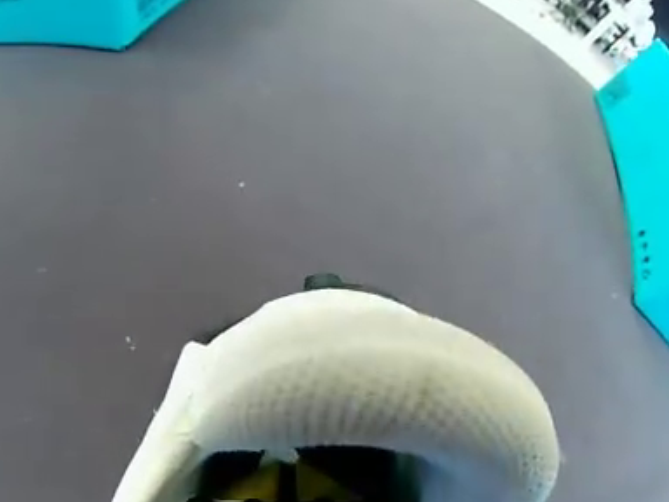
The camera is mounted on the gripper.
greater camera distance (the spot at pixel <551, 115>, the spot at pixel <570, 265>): The spot at pixel <551, 115>.
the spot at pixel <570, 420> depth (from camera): 0.172 m.
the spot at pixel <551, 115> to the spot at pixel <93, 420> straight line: 0.395 m.
